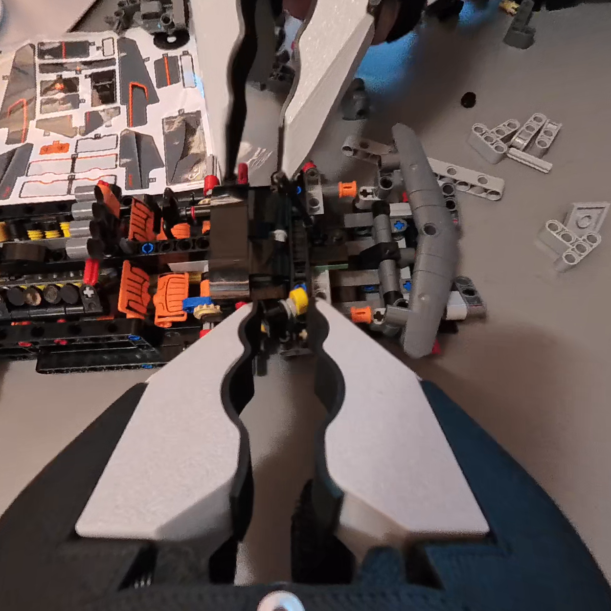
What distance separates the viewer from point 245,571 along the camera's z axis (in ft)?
0.473

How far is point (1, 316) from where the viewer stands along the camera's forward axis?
16.2 centimetres

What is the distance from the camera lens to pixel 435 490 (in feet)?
0.220

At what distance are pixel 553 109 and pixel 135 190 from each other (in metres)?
0.238

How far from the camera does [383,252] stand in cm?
18.4

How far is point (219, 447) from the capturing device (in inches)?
2.90

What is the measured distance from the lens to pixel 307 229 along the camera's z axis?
176 millimetres

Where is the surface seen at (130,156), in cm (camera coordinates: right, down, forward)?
(-10.0, -8.2, 22.8)

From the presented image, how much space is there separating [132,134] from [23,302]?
0.125 m

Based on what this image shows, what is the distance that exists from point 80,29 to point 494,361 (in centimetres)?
33.6

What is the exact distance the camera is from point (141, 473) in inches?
2.66

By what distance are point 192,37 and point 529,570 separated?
1.059 feet

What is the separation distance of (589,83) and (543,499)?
27.4 centimetres

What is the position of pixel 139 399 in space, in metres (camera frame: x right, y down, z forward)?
(-0.038, 0.022, 0.085)

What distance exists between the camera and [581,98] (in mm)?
249

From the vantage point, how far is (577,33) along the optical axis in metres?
0.271

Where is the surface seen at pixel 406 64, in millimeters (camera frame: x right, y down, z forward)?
(60, -144, 263)
